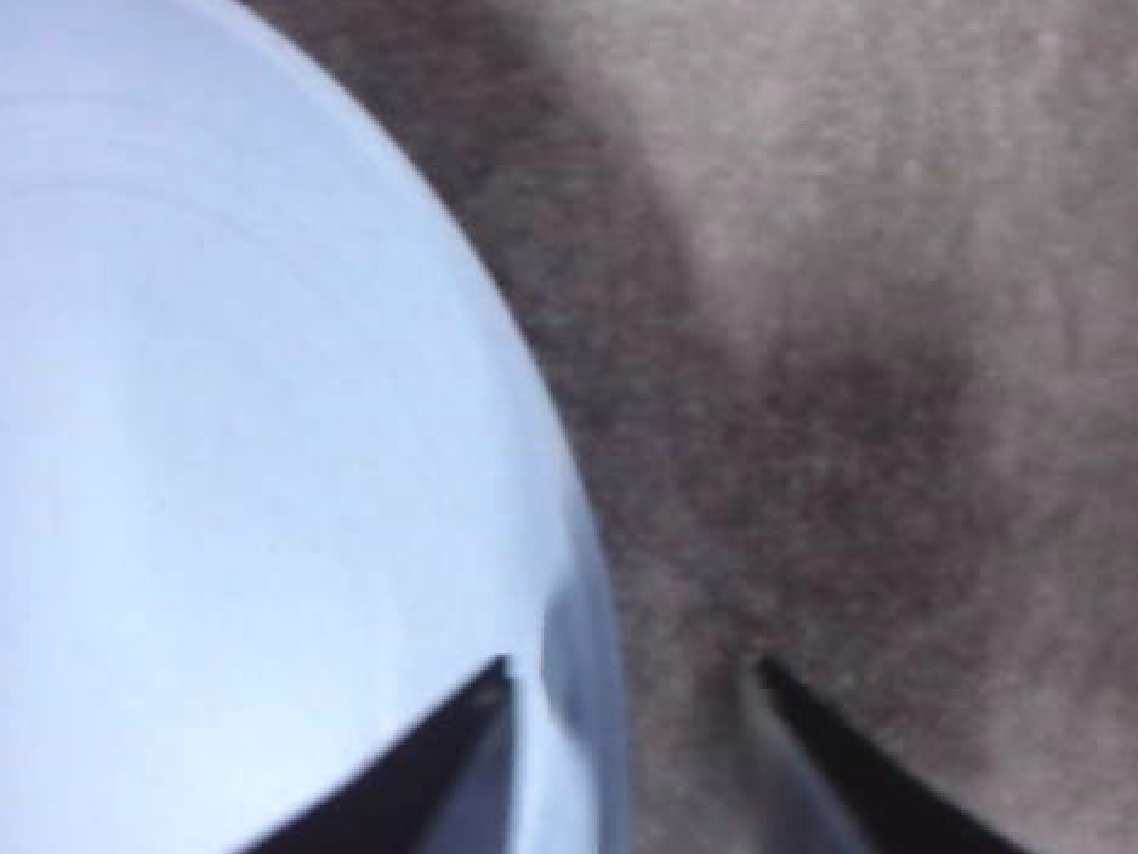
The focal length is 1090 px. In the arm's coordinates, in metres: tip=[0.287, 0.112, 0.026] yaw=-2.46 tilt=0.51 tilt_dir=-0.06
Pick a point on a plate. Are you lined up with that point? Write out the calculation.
Plate: at (129, 379)
Going straight down, the gripper lands at: (688, 702)
Error right in the picture ≈ -0.075 m
Error up in the picture ≈ 0.040 m
Picture right, in the arm's axes = (cos(yaw), sin(yaw)) = (cos(-2.46), sin(-2.46)) = (-0.777, -0.630)
Picture up, in the arm's axes = (-sin(yaw), cos(yaw)) = (0.630, -0.777)
Move = error right × picture right + error up × picture up = -0.075 × (-0.777, -0.630) + 0.040 × (0.630, -0.777) = (0.083, 0.016) m
New position = tip + move = (0.287, 0.112) + (0.083, 0.016) = (0.370, 0.128) m
Distance to move = √(0.083² + 0.016²) = 0.085 m
Lined up (within 0.02 m)? 0.085 ≥ 0.02, so no
